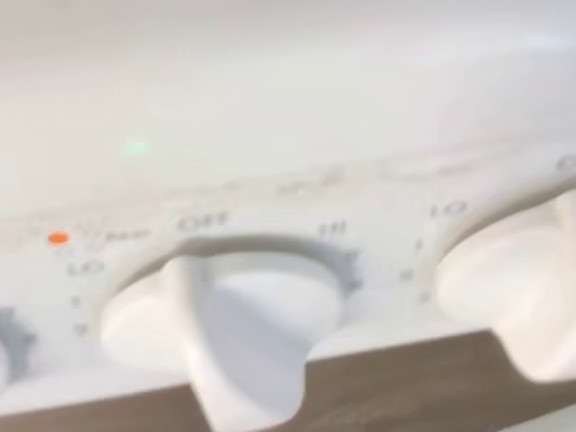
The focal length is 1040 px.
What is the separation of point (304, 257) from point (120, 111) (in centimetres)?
5.9

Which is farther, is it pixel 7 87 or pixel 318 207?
pixel 318 207

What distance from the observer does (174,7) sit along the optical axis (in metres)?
0.155

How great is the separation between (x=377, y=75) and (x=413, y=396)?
0.964 meters

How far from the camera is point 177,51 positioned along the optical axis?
156mm

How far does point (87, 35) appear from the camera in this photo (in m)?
0.154

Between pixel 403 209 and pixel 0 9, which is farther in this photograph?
pixel 403 209

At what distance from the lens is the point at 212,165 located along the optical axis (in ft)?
0.557

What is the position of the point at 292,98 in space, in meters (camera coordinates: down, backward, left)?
(-0.018, -0.162, -0.001)

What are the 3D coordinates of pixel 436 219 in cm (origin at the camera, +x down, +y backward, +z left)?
(0.1, -20.1, -2.8)

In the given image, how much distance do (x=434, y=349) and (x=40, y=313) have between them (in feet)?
3.039

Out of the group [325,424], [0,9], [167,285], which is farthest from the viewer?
[325,424]

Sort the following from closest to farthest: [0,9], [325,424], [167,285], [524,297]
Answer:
[0,9] → [167,285] → [524,297] → [325,424]

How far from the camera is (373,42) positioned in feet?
0.524

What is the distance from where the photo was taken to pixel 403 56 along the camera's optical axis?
16.2 cm

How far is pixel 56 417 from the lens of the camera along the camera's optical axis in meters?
1.065

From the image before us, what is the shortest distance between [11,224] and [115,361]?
65 mm

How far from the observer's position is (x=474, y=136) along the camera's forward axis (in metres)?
0.179

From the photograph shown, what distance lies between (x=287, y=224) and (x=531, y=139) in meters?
0.046

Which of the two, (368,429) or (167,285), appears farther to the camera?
(368,429)

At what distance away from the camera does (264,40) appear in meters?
0.157

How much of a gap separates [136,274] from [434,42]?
0.242ft

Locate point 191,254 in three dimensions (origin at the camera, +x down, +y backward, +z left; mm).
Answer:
(7, -194, 18)
